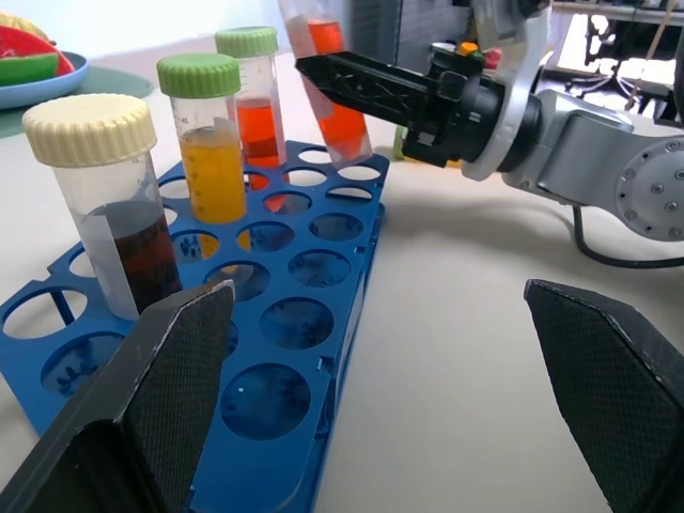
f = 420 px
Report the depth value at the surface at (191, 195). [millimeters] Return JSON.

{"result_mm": 218}

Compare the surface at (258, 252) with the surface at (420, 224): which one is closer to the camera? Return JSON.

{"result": "surface at (258, 252)"}

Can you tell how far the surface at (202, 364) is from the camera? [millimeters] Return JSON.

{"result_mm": 82}

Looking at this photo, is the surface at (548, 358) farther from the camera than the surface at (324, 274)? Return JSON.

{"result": false}

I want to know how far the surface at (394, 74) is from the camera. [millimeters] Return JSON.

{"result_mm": 239}

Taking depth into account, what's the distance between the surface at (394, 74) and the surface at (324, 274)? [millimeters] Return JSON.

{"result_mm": 124}

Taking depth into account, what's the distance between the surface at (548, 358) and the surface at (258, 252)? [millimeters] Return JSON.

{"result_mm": 144}

